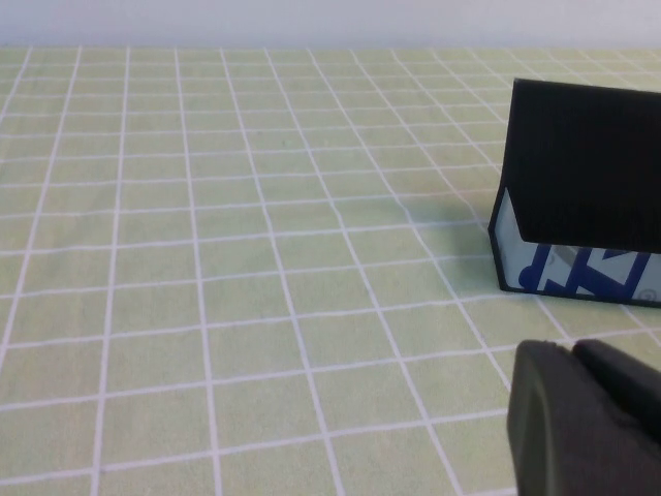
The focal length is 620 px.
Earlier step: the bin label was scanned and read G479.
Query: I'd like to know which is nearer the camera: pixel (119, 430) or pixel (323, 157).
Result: pixel (119, 430)
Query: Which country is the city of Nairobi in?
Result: Kenya
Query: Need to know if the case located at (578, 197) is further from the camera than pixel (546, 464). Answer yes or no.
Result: yes
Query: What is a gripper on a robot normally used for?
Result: It is used to grasp and hold objects.
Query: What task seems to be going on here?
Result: Possibly approaching an object, but it's unclear
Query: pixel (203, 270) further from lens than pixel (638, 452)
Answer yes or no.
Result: yes
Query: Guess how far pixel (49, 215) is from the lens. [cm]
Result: 41.7 cm
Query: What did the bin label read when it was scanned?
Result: G479
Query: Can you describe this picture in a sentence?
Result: A black box-like object with a blue and white patterned lower part sits on a pale surface marked with a grid of white lines, with a dark gripper at the lower right.
